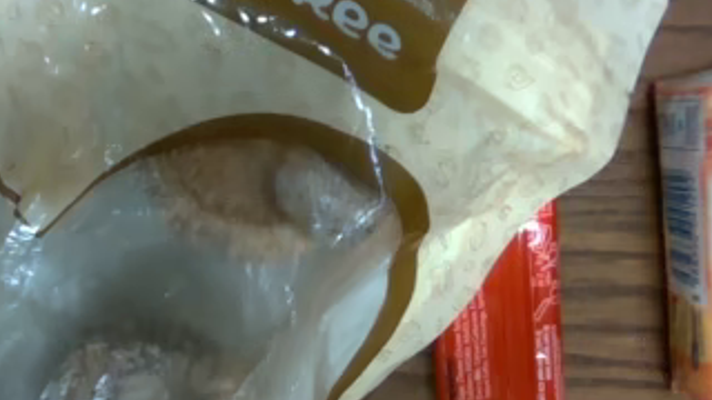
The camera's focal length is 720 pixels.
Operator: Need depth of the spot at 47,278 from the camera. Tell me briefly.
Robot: The spot at 47,278 lies at roughly 12.9 cm from the camera.
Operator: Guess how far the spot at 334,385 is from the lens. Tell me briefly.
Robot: The camera is separated from the spot at 334,385 by 15.1 cm.
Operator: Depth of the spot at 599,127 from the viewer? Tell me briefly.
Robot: In this image, the depth of the spot at 599,127 is roughly 15.9 cm.
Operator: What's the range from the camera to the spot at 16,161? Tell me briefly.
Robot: From the lens, the spot at 16,161 is about 12.8 cm away.
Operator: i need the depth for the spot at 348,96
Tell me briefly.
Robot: The distance between the lens and the spot at 348,96 is 13.2 cm.
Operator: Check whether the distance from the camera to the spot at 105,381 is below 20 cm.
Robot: Yes
